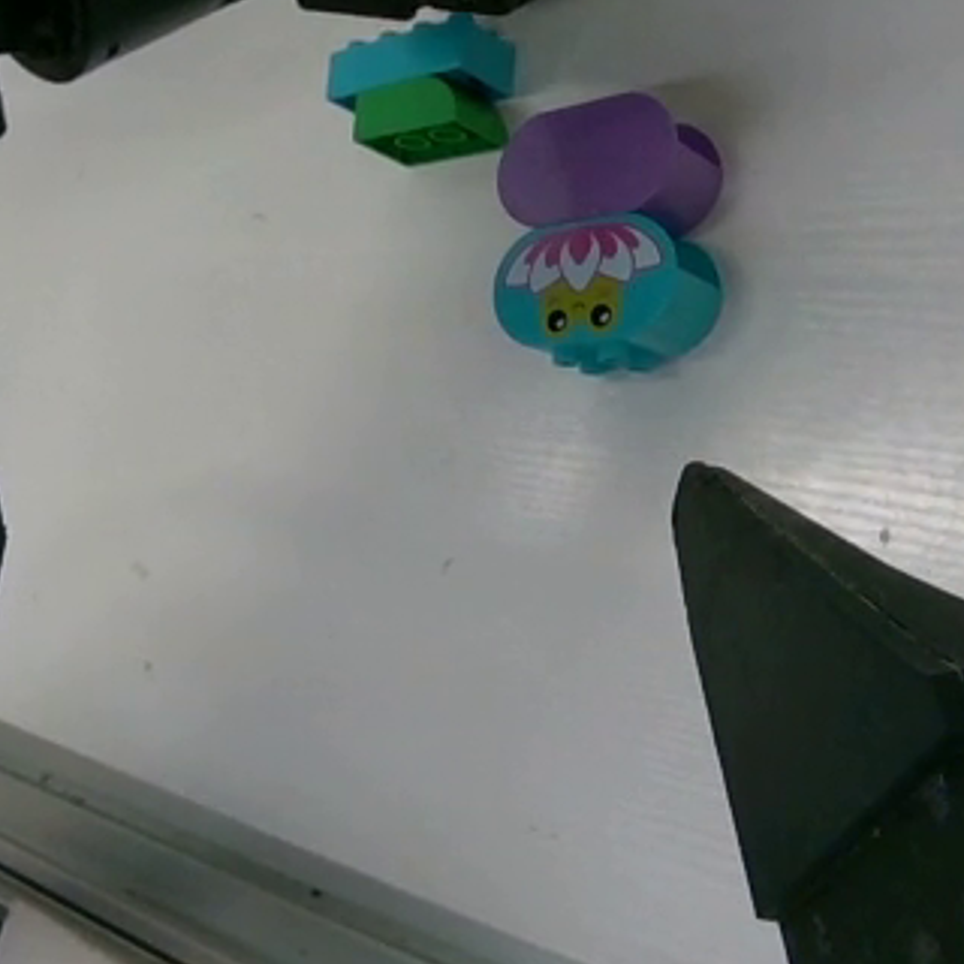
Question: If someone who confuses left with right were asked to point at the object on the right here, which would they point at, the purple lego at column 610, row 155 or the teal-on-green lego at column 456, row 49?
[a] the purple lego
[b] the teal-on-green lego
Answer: b

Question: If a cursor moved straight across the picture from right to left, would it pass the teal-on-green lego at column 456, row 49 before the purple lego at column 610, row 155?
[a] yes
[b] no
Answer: b

